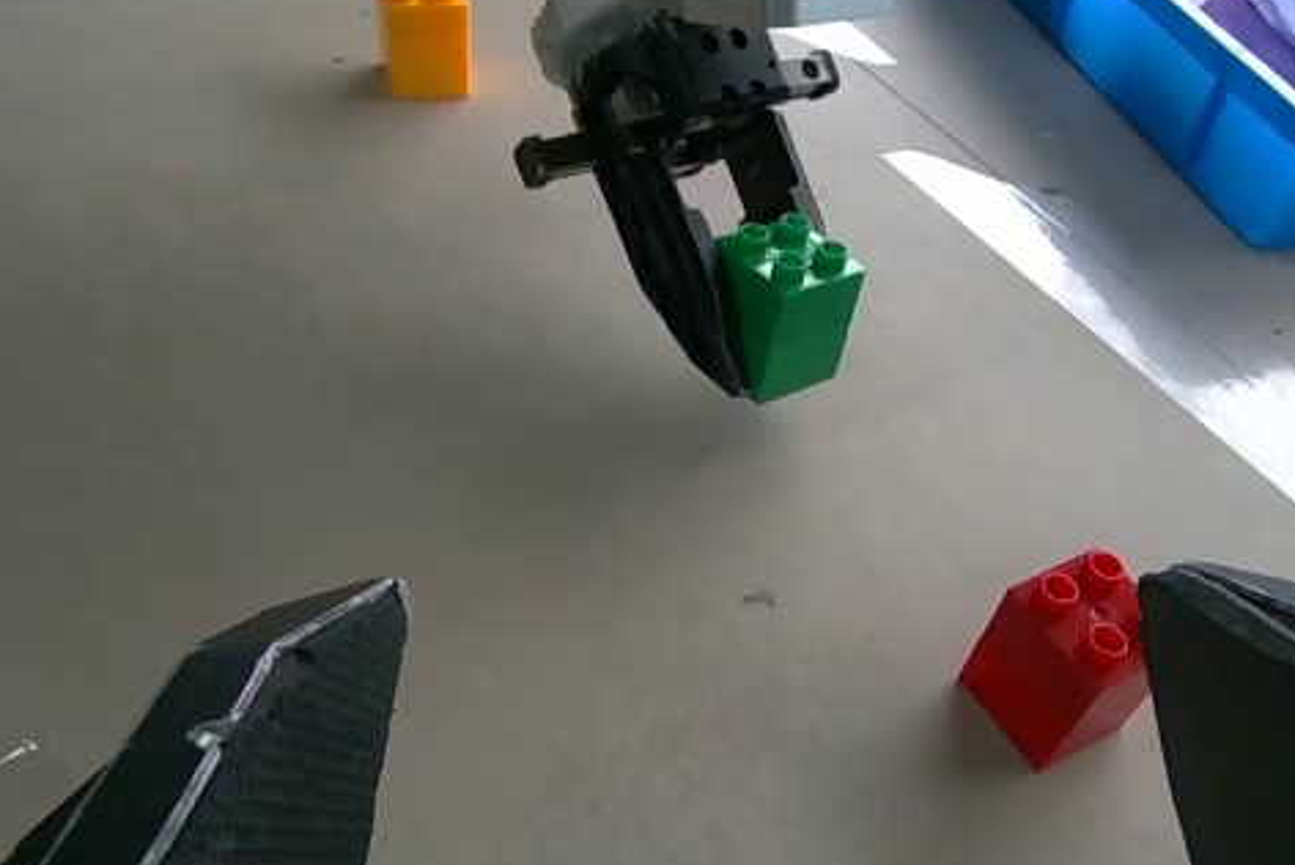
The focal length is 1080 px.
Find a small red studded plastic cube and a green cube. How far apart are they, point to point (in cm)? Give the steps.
Small red studded plastic cube: at (1057, 665), depth ≈ 23.6 cm
Green cube: at (794, 284), depth ≈ 28.4 cm
Gap across the image ≈ 10.7 cm
Depth gap = 28.4 - 23.6 = 4.8 cm
Straight-line distance = sqrt(gap across the image^2 + depth gap^2) = sqrt(10.7^2 + 4.8^2) = 11.7 cm
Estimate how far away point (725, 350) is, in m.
0.30
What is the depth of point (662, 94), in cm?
27.9
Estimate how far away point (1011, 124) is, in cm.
47.7
